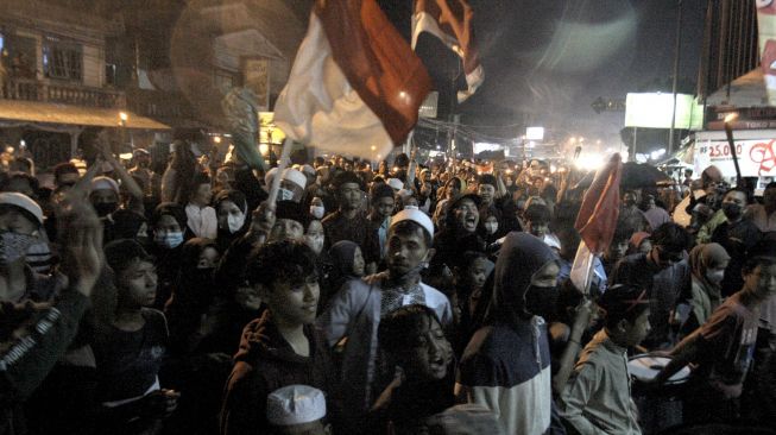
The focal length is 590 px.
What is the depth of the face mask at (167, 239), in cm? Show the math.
Edges: (154, 240), (183, 239)
Real span ≈ 26.7 cm
Span in pixels = √((183 − 154)² + (240 − 239)²) = 29 px
Distance = focal length × real span ÷ span in pixels = 590 × 26.7 ÷ 29 = 543.2 cm
